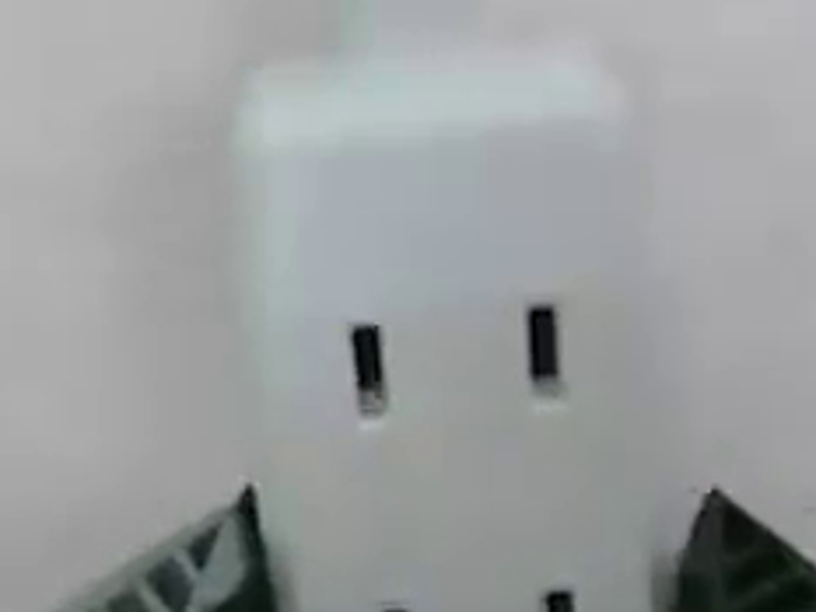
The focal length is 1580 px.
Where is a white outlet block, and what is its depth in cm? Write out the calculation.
Position in the image: (446, 340)
Edges: (257, 362), (630, 337)
Size in pixels = √((630 - 257)² + (362 - 337)²) = 374 px
True size ≈ 2.7 cm
Distance from the camera = focal length × true size / size in pixels = 1580 × 2.7 / 374 = 11.4 cm
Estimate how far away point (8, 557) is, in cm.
15.0
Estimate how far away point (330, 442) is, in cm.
11.4
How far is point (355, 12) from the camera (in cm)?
11.4
